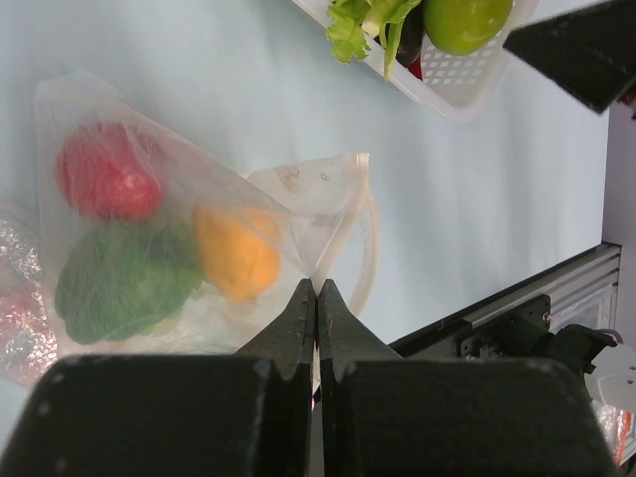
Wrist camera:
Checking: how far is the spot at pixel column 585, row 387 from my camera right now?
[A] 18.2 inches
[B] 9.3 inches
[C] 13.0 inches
[A] 18.2 inches

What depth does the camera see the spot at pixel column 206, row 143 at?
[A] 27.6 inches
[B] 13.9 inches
[B] 13.9 inches

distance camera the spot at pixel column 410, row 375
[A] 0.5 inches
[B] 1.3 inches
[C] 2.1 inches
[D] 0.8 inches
[B] 1.3 inches

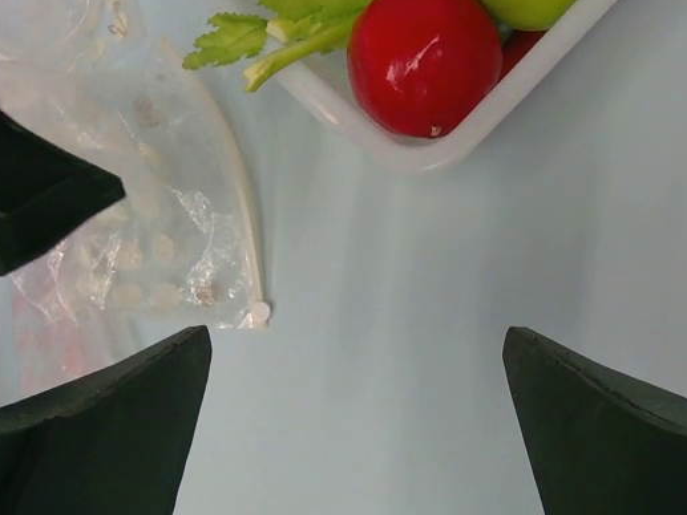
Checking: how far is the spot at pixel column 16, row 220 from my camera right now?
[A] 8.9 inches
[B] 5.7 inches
[A] 8.9 inches

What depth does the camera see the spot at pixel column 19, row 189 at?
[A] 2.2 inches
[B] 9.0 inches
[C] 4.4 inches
[B] 9.0 inches

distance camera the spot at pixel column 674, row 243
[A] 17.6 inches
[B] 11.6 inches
[B] 11.6 inches

